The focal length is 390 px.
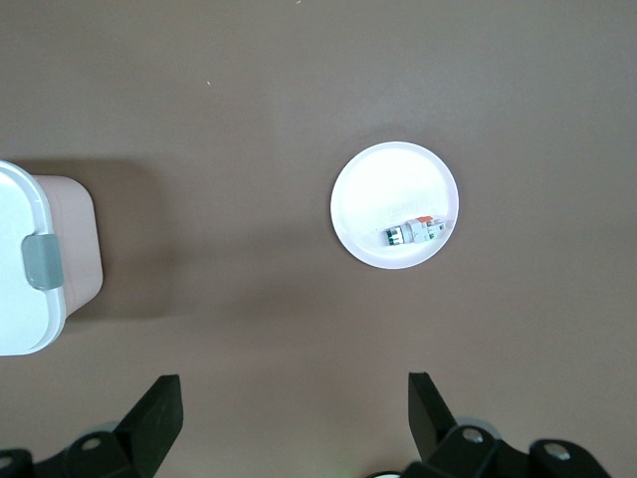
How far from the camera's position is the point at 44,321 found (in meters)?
0.453

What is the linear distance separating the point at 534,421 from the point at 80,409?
77.0cm

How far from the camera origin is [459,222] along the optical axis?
0.576 meters

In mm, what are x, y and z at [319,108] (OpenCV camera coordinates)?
(-1, -190, 551)

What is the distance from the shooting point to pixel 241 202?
0.579 m

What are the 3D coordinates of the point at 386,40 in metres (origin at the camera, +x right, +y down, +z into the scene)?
(0.091, -0.278, 0.530)

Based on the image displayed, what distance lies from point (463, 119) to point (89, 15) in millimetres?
547

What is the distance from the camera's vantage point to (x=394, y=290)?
59.9 centimetres

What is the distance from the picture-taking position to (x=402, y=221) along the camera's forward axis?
0.575 meters

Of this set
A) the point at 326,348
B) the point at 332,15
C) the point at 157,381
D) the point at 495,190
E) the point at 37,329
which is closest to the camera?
the point at 157,381

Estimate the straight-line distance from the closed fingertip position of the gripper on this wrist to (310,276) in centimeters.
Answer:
43.4

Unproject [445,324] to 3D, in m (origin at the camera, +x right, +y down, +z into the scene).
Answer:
(0.197, 0.132, 0.607)

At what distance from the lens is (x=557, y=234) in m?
0.575

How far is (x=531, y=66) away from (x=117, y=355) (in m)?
0.771

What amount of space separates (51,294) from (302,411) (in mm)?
412

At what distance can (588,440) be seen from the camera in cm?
64.0

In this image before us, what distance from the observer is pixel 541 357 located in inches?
24.14

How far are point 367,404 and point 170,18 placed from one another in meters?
0.658

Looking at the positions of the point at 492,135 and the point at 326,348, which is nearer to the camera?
the point at 492,135

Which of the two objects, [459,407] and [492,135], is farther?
[459,407]

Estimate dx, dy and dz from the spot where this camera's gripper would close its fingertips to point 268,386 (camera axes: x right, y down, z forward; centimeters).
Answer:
(-7.6, 18.2, 47.2)

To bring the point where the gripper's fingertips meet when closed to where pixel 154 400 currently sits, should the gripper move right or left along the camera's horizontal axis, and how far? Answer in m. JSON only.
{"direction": "left", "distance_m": 0.044}

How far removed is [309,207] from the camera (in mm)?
578

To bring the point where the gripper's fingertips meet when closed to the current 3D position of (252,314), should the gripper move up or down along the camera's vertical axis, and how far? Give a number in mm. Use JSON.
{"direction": "down", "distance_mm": 57}

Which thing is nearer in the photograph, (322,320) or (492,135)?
(492,135)

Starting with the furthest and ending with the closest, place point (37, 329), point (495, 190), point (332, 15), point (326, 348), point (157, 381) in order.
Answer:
1. point (326, 348)
2. point (495, 190)
3. point (332, 15)
4. point (37, 329)
5. point (157, 381)

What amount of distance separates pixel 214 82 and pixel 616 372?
2.527 feet
